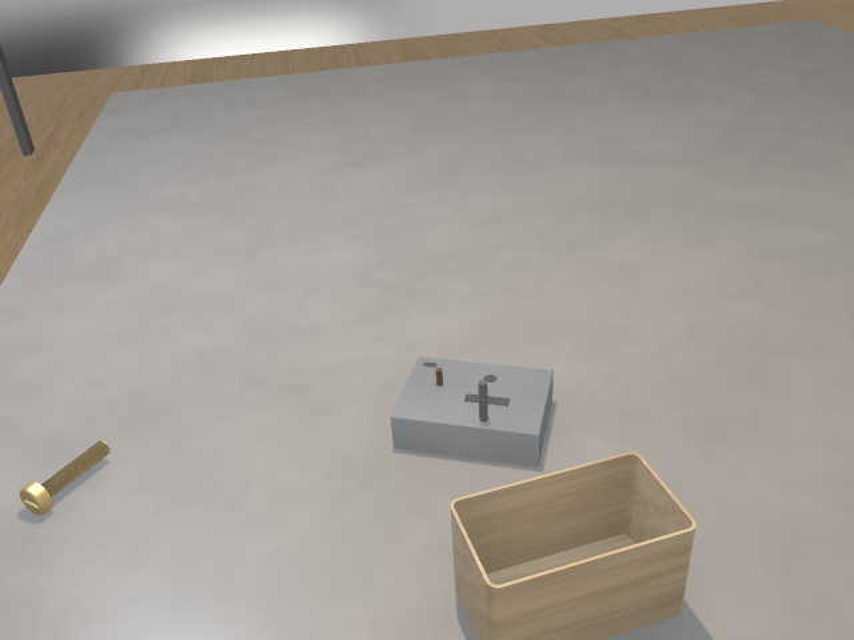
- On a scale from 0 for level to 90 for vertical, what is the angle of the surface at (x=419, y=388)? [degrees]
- 0°
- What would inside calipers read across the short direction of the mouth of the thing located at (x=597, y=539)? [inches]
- 2.0 inches
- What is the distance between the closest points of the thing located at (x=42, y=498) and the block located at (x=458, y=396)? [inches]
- 6.7 inches
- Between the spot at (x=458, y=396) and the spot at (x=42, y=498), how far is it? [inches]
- 9.5 inches
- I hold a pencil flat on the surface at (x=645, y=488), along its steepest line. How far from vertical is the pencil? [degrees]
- 0°
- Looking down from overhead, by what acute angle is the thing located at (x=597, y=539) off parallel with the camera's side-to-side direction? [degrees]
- 17°
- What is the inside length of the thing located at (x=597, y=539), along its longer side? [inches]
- 3.7 inches
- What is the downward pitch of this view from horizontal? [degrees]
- 31°
